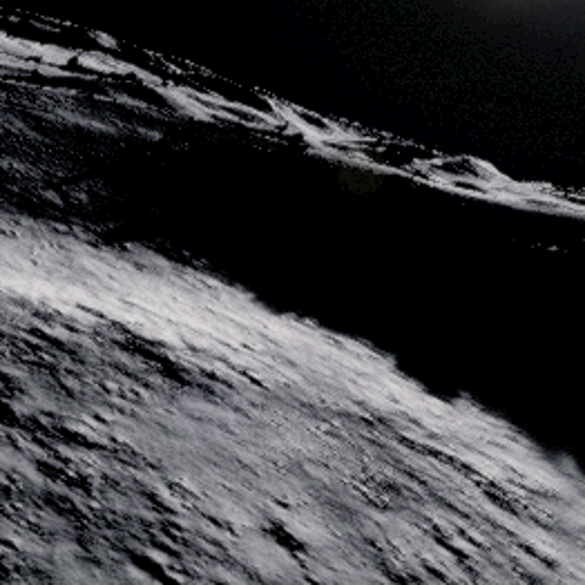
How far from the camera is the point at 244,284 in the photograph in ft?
128

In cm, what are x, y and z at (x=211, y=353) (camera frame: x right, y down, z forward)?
(-305, 229, 2690)

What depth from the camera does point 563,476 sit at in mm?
26788

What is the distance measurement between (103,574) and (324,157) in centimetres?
5594

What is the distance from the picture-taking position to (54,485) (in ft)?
54.2

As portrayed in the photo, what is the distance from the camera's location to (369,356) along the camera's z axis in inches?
1318

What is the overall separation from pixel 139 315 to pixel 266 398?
7424 mm

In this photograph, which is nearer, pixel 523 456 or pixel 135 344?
pixel 135 344

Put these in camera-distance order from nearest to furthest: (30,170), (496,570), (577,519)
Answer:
(496,570), (577,519), (30,170)

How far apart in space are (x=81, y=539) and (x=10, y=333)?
33.8 feet

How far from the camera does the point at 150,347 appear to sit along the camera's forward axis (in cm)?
2575

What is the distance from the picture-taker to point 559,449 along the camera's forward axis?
2899 centimetres

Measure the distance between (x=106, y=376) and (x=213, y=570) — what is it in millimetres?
8623

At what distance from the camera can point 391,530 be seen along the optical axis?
750 inches

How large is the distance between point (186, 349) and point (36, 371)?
642cm

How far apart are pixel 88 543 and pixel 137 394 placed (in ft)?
23.1

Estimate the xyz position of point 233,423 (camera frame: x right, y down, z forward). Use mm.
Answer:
(-1785, 3951, 21776)

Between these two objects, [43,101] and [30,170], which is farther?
[43,101]

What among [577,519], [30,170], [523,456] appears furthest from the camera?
[30,170]

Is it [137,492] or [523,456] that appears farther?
[523,456]

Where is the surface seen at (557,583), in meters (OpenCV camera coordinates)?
(7.11, 7.82, 19.34)

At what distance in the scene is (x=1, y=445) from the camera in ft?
56.8

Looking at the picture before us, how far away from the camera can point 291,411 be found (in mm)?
23906
